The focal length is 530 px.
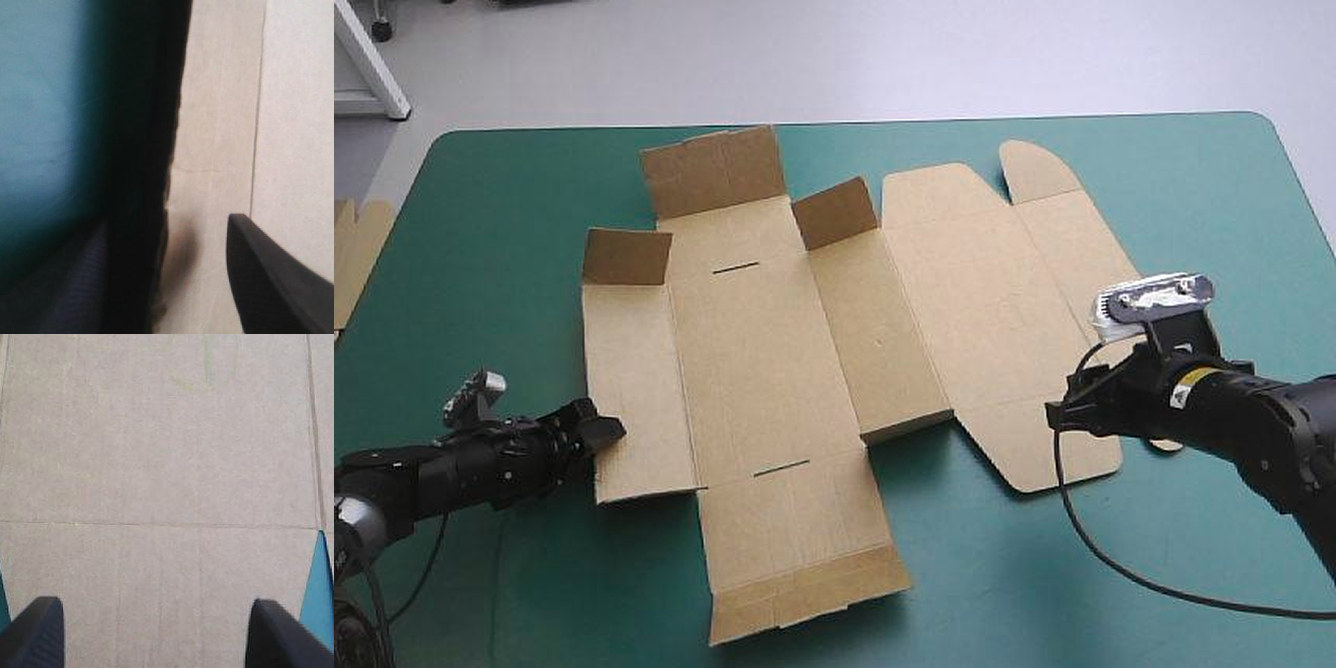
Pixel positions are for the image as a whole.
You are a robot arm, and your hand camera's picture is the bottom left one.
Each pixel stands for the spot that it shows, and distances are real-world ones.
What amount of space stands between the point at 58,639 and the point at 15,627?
0.01 metres

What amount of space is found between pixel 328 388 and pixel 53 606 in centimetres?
25.7

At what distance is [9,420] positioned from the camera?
0.31 meters

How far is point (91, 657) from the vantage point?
0.881ft

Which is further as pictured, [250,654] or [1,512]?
[1,512]

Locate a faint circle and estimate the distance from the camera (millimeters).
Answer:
(205, 351), 327 millimeters

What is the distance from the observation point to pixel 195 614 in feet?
0.91

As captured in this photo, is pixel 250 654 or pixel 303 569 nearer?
pixel 250 654

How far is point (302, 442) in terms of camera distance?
0.31 meters

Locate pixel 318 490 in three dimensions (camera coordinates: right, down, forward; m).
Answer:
(0.085, -0.006, 0.300)

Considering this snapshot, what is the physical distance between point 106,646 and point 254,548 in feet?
0.31

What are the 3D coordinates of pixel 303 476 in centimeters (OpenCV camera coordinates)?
(7.7, -1.4, 30.2)

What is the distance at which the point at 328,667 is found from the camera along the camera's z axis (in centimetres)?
9.0

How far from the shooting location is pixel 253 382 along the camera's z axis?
12.61 inches

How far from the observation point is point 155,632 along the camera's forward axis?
27.3 cm

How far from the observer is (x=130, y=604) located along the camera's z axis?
27.7 cm

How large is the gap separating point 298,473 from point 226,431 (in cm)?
4.7
